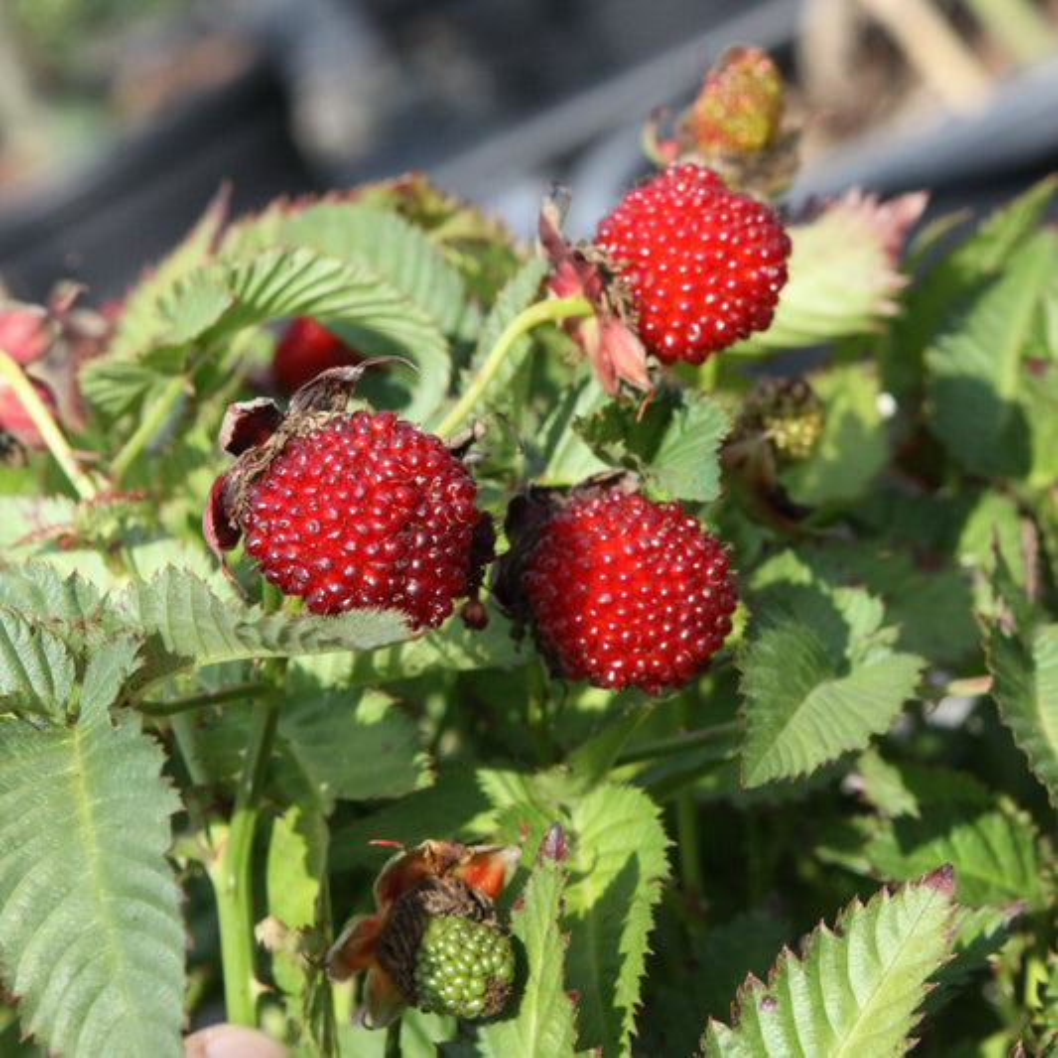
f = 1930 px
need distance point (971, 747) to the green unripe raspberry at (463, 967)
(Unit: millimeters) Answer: approx 107 millimetres
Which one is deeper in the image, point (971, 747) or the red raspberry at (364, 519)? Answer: I think point (971, 747).
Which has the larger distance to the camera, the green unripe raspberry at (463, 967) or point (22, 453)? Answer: Point (22, 453) is more distant.
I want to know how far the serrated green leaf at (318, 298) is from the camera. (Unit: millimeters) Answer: Looks like 225 millimetres.
